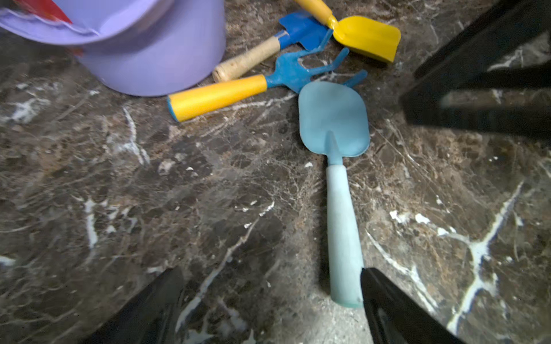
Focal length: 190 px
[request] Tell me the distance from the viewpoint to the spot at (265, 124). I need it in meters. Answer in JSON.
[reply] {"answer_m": 0.208}
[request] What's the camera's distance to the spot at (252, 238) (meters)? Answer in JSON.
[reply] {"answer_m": 0.163}
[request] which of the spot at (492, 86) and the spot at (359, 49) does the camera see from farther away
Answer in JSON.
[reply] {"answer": "spot at (359, 49)"}
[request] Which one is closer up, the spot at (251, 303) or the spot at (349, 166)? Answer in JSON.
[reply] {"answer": "spot at (251, 303)"}
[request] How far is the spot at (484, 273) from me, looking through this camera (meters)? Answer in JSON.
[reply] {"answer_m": 0.165}
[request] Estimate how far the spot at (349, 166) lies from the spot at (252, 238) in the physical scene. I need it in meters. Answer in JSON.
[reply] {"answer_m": 0.116}
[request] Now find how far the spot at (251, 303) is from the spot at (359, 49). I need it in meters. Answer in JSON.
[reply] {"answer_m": 0.286}
